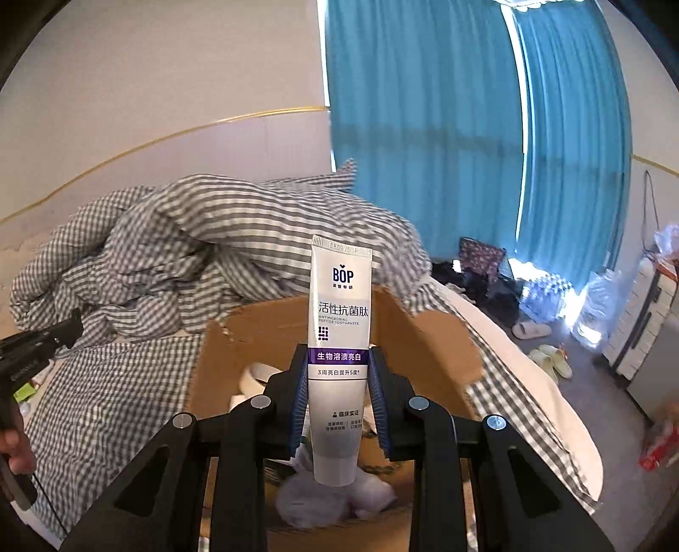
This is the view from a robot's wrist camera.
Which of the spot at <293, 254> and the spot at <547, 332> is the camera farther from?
The spot at <547, 332>.
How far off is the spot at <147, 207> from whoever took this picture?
16.3 inches.
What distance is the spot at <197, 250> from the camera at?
20.3 inches.
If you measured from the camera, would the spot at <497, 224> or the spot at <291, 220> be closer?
The spot at <291, 220>.
